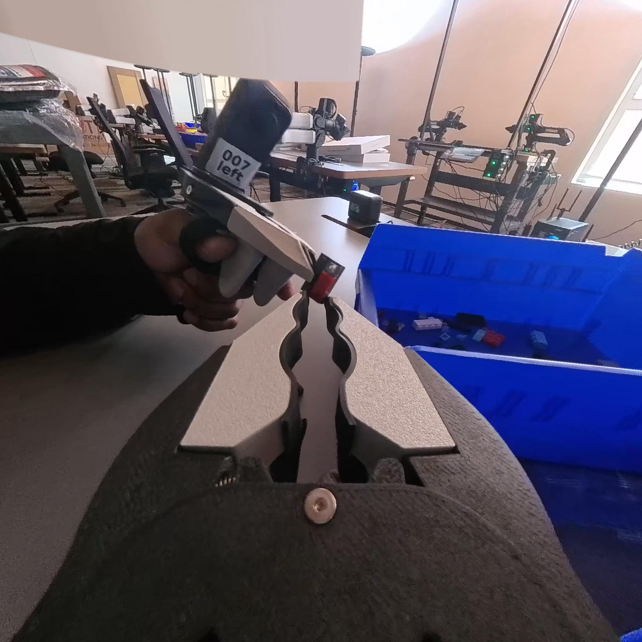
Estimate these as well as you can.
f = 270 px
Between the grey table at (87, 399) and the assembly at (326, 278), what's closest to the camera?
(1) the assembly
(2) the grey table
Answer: 1
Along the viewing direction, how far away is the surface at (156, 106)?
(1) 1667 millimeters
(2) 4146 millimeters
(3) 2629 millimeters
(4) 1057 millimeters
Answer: 4
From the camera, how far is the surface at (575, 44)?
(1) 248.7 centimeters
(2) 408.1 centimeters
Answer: 1
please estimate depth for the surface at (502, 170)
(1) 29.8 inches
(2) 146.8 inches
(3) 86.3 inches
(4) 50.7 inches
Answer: 3
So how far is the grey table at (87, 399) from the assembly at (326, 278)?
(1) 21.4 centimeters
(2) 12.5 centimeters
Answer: 1
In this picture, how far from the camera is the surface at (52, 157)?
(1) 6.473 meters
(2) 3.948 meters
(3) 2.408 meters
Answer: 3
